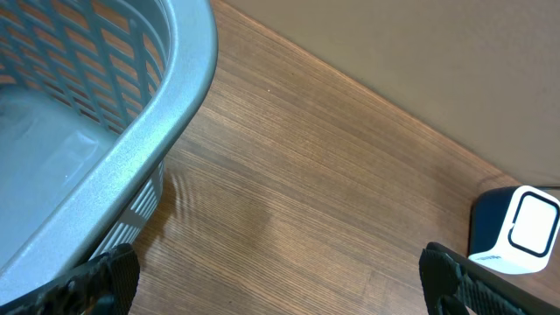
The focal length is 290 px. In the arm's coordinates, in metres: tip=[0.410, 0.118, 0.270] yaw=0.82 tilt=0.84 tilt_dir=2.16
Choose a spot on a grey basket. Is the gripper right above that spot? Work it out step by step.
Grey basket: pixel (108, 60)
Going straight down, the gripper lands at: (222, 261)
Offset right in the image ≈ -0.107 m
Offset up in the image ≈ 0.138 m
Image right, in the arm's axes = (cos(yaw), sin(yaw)) = (cos(0.82), sin(0.82)) = (0.682, 0.731)
Image up, in the arm's axes = (-sin(yaw), cos(yaw)) = (-0.731, 0.682)
Move = offset right · image right + offset up · image up = -0.107 · (0.682, 0.731) + 0.138 · (-0.731, 0.682) = (-0.174, 0.016) m
Goal = tip + move = (0.410, 0.118) + (-0.174, 0.016) = (0.236, 0.134) m
Length of the move = √((-0.174)² + 0.016²) = 0.175 m
Lined up (within 0.02 m)? 0.175 ≥ 0.02, so no
